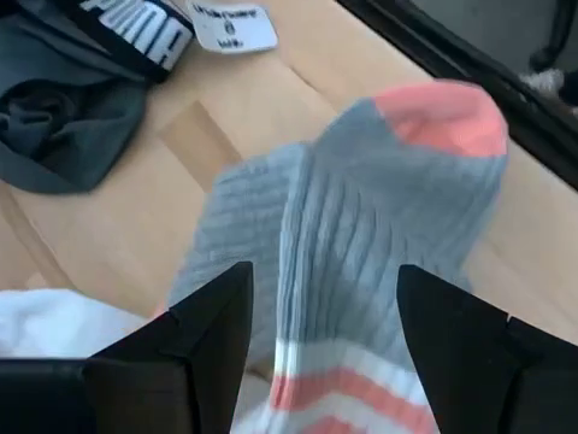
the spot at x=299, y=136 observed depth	0.22 m
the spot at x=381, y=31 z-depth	0.23 m
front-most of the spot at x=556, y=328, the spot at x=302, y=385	The spot at x=302, y=385
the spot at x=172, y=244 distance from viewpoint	0.21 m
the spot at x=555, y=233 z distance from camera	0.18 m
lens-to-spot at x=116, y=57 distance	0.22 m
